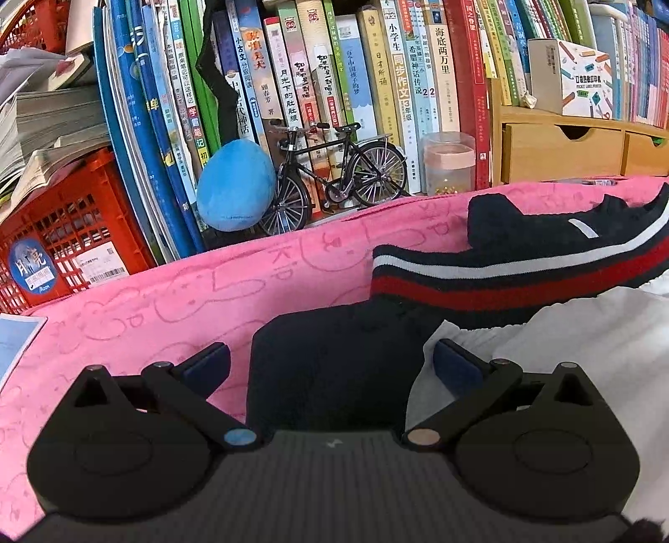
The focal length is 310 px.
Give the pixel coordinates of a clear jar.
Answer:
[450,163]

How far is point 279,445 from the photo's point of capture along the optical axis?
58 millimetres

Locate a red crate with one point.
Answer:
[63, 234]

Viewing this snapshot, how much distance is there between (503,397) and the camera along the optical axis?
0.07 meters

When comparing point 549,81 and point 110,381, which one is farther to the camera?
point 549,81

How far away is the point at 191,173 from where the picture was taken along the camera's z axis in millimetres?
248

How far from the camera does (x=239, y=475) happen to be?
4.9cm

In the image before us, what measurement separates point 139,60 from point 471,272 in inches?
11.76

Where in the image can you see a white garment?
(577, 343)

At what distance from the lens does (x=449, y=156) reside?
0.917 ft

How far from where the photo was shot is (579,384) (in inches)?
2.65

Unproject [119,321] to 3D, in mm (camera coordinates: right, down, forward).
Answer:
(-182, 41, 220)

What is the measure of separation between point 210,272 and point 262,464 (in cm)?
22.0

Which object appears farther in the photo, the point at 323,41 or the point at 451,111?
the point at 451,111

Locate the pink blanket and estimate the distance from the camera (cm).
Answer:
[167,301], 23.1 cm

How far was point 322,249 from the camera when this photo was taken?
25.2 centimetres

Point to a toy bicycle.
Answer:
(335,180)

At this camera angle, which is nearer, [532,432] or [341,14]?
[532,432]

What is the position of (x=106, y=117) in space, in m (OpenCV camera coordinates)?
(-0.192, -0.132, 0.189)

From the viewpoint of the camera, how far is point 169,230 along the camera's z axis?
26.7 centimetres

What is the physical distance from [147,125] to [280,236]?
159mm

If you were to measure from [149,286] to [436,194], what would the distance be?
0.29 metres

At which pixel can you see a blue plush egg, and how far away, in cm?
(236, 188), 23.2 cm
